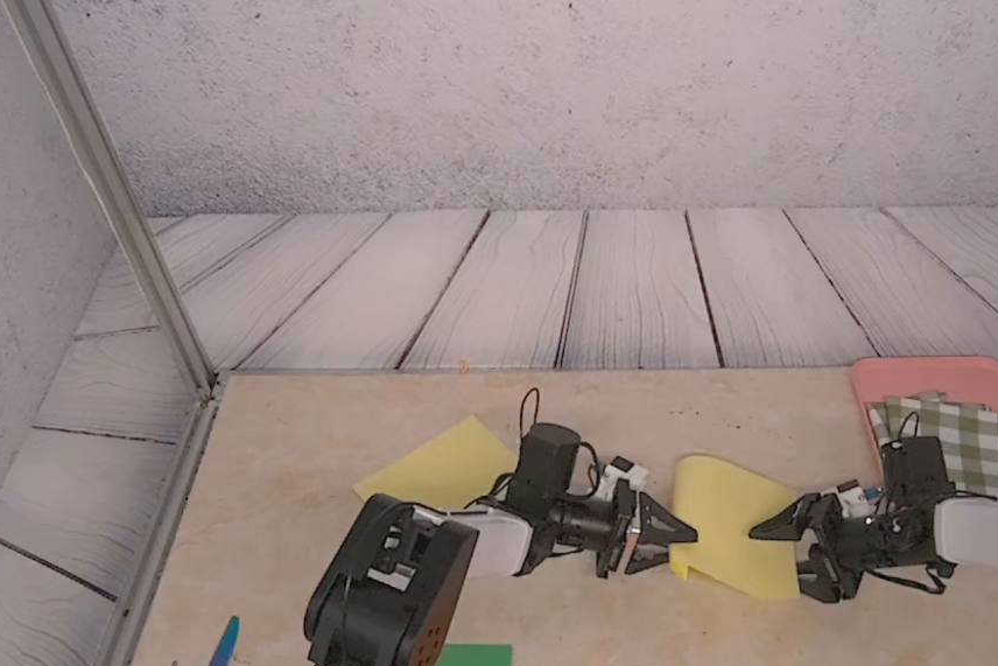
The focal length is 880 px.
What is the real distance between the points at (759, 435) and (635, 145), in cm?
40.7
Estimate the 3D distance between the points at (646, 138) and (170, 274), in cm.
63.2
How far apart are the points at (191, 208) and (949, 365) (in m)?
1.028
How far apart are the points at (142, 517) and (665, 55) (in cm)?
84.4
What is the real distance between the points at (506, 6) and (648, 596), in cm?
65.2
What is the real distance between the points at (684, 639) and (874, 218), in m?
0.569
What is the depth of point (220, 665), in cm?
94.9
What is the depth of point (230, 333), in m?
1.217
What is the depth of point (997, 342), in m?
1.242
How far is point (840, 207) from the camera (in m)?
1.080
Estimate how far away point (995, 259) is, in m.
1.138
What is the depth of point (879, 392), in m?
1.199
